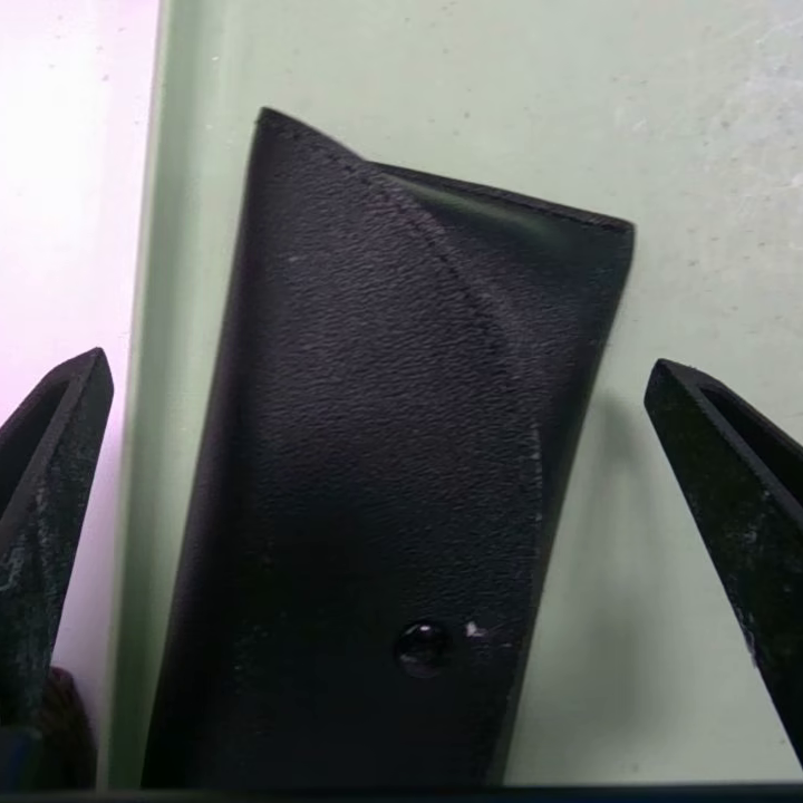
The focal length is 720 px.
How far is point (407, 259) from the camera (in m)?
0.118
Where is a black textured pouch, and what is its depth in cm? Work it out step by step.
Pixel: (424, 288)
Endpoints: (202, 447), (557, 509)
Size in pixels = sqrt((557 - 202)^2 + (509 - 447)^2) = 360 px
Real size: about 6.3 cm
Distance from the camera = focal length * real size / size in pixels = 720 * 6.3 / 360 = 12.6 cm
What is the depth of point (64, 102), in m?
0.183
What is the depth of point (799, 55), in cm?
13.2
